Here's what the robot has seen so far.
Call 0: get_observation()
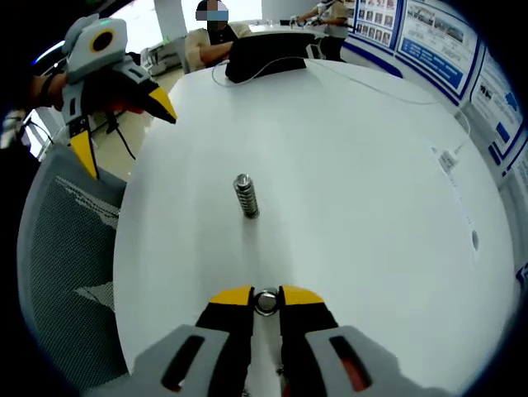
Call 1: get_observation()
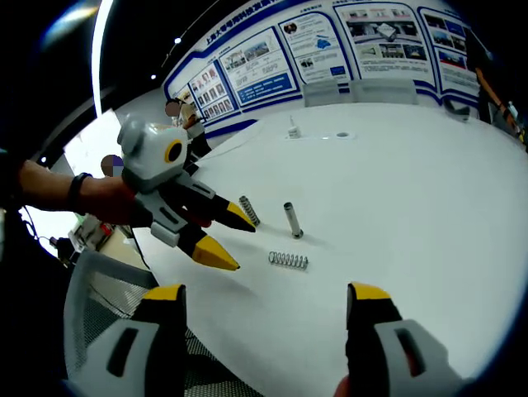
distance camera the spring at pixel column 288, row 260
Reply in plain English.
Looking through the camera, the spring at pixel column 288, row 260 is about 0.218 m away.
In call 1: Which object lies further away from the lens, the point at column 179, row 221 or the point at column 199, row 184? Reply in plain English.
As for the point at column 179, row 221 and the point at column 199, row 184, the farther away is the point at column 199, row 184.
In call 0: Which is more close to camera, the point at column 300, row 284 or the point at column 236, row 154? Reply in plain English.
Measured from the camera, the closer of the point at column 300, row 284 and the point at column 236, row 154 is the point at column 300, row 284.
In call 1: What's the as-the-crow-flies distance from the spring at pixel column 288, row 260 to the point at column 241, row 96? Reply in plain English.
The 3D distance between the spring at pixel column 288, row 260 and the point at column 241, row 96 comes to 2.987 m.
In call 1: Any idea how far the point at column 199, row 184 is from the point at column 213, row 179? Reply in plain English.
From the point at column 199, row 184 to the point at column 213, row 179 it is 0.344 m.
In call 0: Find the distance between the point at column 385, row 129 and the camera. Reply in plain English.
Seen from the camera, the point at column 385, row 129 lies at a depth of 0.246 m.
